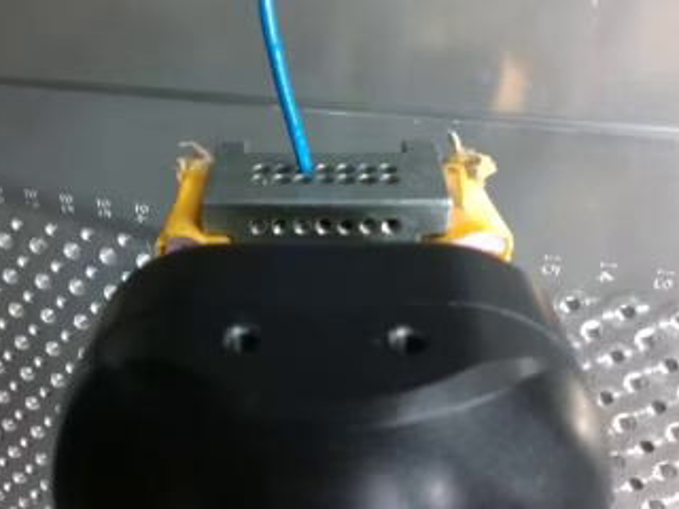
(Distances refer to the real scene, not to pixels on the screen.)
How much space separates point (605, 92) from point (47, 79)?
0.230 meters

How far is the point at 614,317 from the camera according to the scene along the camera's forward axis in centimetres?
25.7

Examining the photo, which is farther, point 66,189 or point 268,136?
point 66,189

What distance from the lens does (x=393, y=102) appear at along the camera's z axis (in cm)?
24.7

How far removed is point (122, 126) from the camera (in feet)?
0.915

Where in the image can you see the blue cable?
(283, 85)

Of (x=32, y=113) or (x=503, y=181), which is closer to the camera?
(x=503, y=181)

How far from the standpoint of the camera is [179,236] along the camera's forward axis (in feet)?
0.407

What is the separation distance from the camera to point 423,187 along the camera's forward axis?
12.6 cm

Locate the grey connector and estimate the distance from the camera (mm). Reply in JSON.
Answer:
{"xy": [321, 208], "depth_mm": 122}

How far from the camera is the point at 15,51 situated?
0.913 feet

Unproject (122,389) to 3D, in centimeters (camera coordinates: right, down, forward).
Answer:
(-2.6, 1.6, 7.4)

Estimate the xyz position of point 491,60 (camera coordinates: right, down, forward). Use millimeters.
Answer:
(54, -70, 234)

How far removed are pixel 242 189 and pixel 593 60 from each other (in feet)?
0.512

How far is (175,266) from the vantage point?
0.301ft

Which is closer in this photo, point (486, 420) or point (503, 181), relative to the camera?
point (486, 420)

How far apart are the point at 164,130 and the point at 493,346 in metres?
0.228

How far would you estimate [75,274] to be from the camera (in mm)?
315

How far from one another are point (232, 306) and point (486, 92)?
18.2 cm
